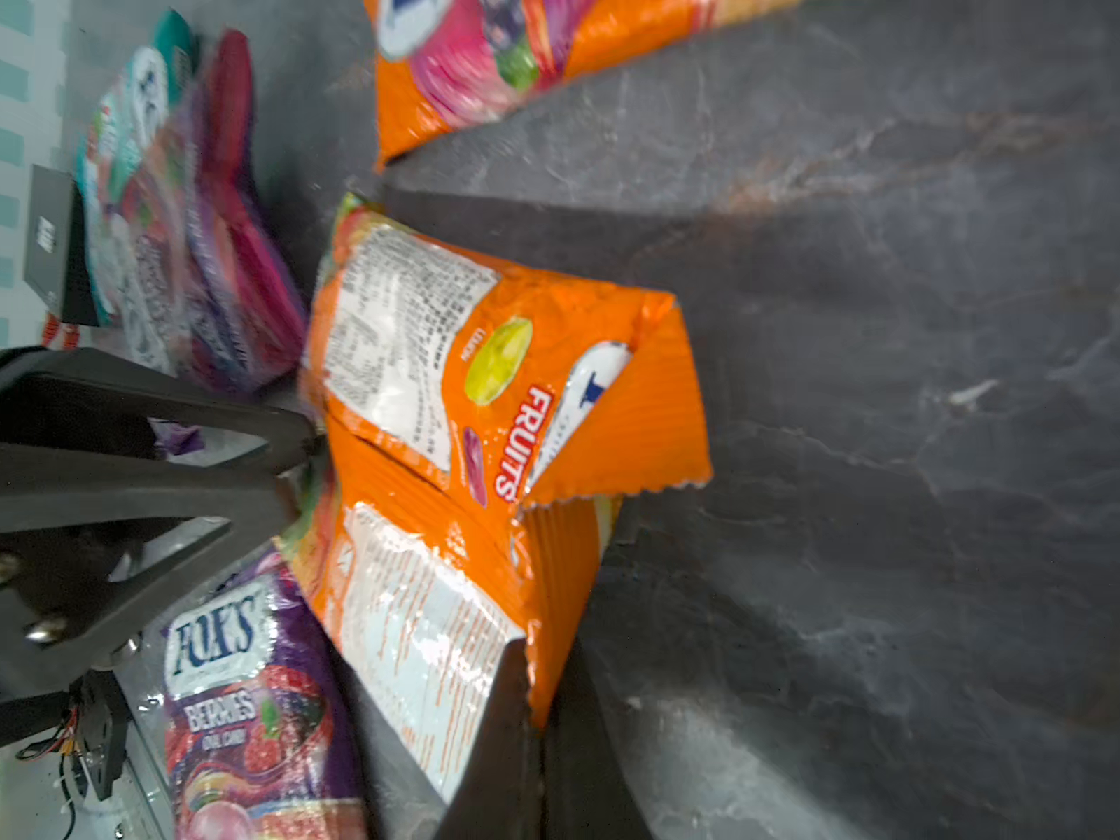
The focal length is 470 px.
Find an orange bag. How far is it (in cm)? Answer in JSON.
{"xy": [501, 386], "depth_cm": 9.5}
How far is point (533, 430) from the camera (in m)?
0.088
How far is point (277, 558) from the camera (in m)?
0.199
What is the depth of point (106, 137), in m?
0.293
